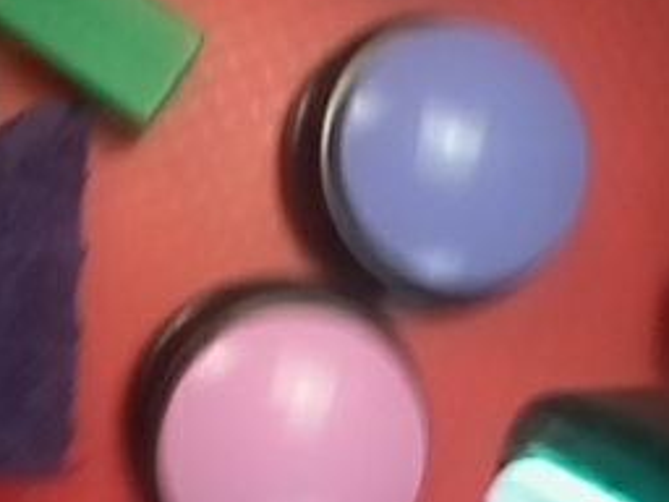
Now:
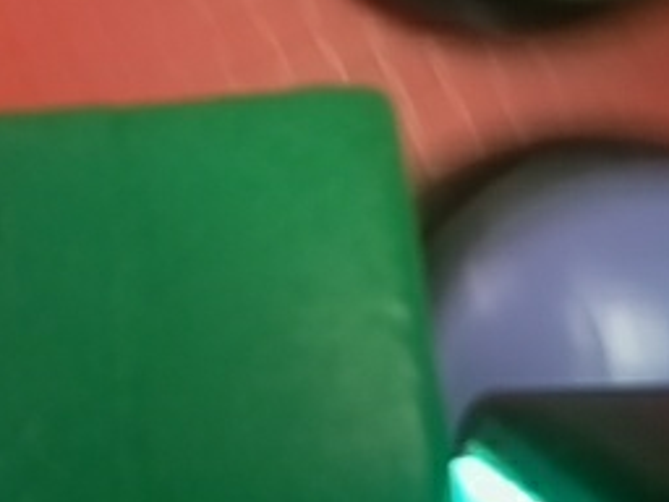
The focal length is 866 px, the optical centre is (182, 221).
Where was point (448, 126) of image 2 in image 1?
[348, 21]
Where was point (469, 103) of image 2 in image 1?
[359, 9]
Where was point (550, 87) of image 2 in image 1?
[402, 2]
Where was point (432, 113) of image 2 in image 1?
[339, 14]
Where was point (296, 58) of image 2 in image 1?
out of view
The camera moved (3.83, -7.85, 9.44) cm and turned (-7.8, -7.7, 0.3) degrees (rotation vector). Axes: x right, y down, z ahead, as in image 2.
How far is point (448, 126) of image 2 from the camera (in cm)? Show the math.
Match in image 1: (348, 21)
Lens distortion: small
With the camera's turn undone = (348, 21) rotated by (7.8, 7.7, -0.3) degrees = (481, -120)
Shift in y = -120 − 126 = -246 px
Pixels from centre = -120 − 221 = -341 px
Depth = (focal length × move down − pixels from centre × move ahead) ÷ shift = (866 × (-7.85) − (-341) × 9.44) ÷ (-246) = (-6798.1 − (-3219.04)) ÷ (-246) = -3579.06 ÷ (-246) = 14.5 cm
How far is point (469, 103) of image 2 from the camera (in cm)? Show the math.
Match in image 1: (359, 9)
Lens distortion: small
With the camera's turn undone = (359, 9) rotated by (7.8, 7.7, -0.3) degrees = (494, -134)
Shift in y = -134 − 103 = -237 px
Pixels from centre = -134 − 221 = -355 px
Depth = (focal length × move down − pixels from centre × move ahead) ÷ shift = (866 × (-7.85) − (-355) × 9.44) ÷ (-237) = (-6798.1 − (-3351.2)) ÷ (-237) = -3446.9 ÷ (-237) = 14.5 cm
